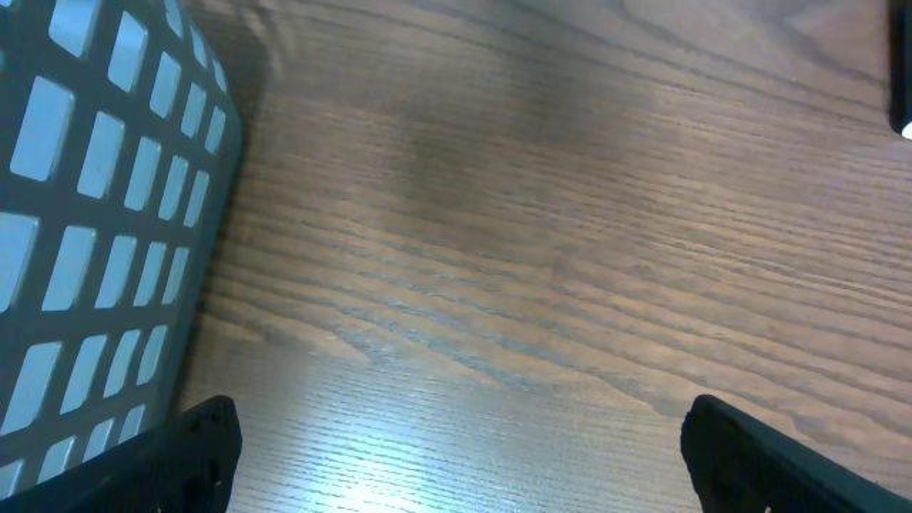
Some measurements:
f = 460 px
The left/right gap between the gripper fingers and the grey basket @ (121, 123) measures 4.3 inches to the left.
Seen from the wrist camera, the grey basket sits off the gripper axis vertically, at 1.8 inches up.
